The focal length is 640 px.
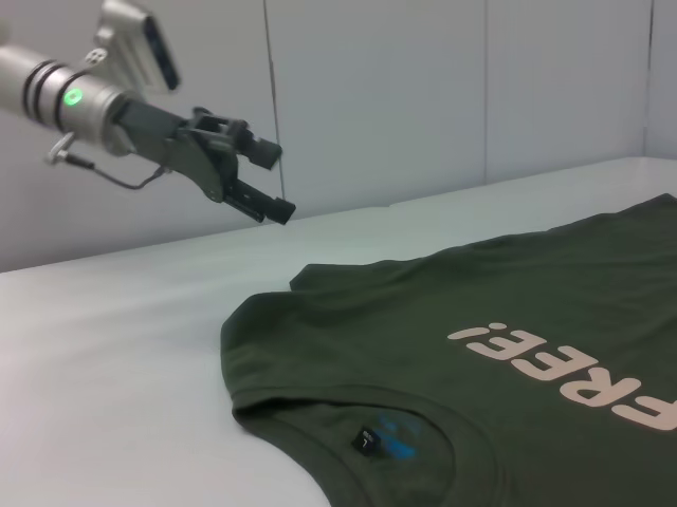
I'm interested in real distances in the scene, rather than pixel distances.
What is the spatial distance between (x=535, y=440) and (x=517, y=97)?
0.886 meters

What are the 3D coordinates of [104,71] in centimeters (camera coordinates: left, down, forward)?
(19.9, -15.3, 53.7)

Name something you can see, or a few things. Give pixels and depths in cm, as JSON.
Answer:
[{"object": "white wall", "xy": [423, 95], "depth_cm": 103.3}]

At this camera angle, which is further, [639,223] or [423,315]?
[639,223]

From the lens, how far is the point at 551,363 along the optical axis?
1.424 feet

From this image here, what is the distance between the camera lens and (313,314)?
537 mm

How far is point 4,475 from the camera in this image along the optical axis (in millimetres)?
362

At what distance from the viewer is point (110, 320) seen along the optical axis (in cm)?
58.6

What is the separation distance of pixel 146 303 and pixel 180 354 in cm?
14.1

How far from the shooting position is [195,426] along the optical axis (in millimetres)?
397

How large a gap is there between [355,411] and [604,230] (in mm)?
499

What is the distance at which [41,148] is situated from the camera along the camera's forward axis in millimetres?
793

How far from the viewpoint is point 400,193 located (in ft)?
3.460

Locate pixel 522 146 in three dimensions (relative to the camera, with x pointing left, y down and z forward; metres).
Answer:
(-0.318, -0.196, 1.156)

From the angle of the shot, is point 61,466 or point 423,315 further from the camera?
point 423,315

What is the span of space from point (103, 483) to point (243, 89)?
2.139 ft

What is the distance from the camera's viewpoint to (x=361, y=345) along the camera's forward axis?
0.479 meters

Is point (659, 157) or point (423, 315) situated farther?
point (659, 157)
